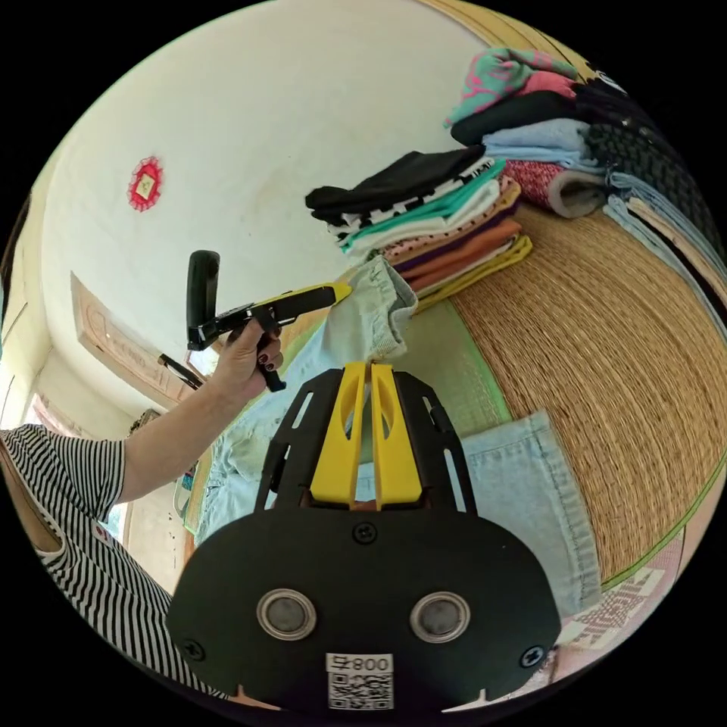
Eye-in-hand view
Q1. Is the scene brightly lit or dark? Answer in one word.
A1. Bright

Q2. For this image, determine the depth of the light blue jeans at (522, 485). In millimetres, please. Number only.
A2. 152

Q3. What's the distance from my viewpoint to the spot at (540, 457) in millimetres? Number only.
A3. 153

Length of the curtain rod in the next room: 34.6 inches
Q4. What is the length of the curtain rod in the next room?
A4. 34.6 inches

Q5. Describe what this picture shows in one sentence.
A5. A fisheye view from a black and yellow gripper shows a person in a striped shirt using another handheld gripper to hold pale blue denim on a woven mat, with piles of folded clothes nearby.

